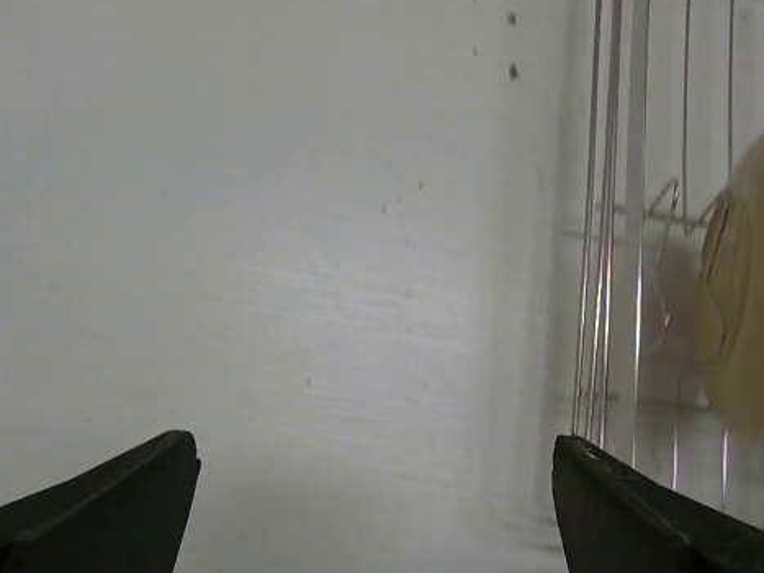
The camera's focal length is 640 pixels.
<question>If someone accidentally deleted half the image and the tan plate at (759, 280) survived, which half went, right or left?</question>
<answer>Left.</answer>
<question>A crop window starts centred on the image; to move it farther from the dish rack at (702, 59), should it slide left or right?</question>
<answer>Left.</answer>
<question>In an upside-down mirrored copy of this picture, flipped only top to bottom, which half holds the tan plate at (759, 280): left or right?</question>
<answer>Right.</answer>
